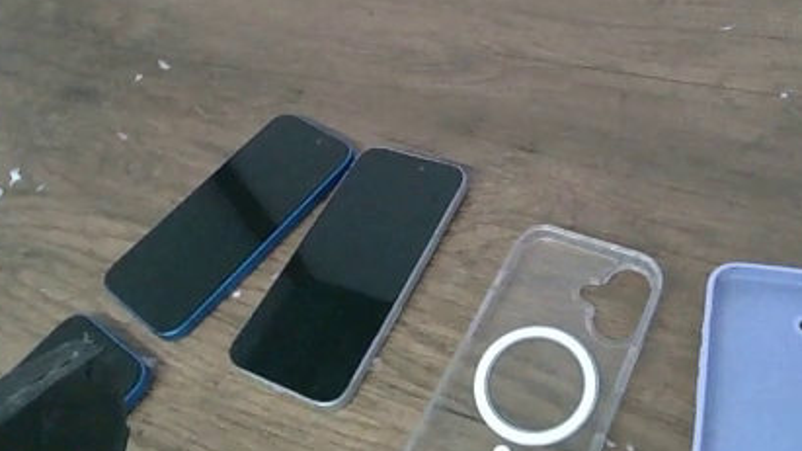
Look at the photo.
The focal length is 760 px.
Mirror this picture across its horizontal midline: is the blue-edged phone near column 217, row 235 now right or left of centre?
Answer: left
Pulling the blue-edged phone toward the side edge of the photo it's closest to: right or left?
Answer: left
